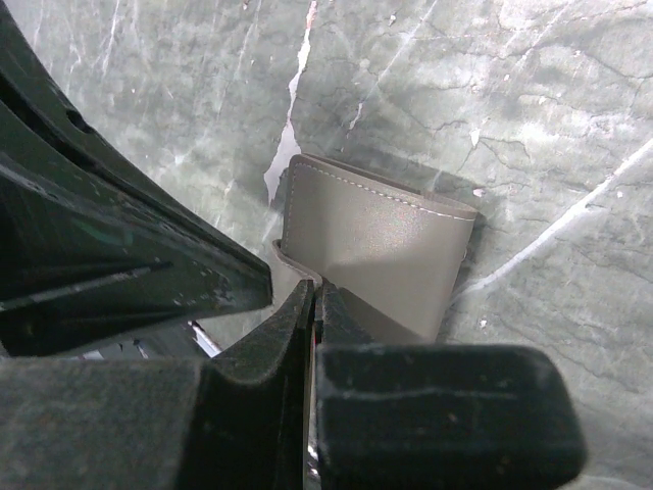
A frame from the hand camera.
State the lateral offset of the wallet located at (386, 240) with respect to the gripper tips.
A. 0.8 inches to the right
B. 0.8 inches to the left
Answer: A
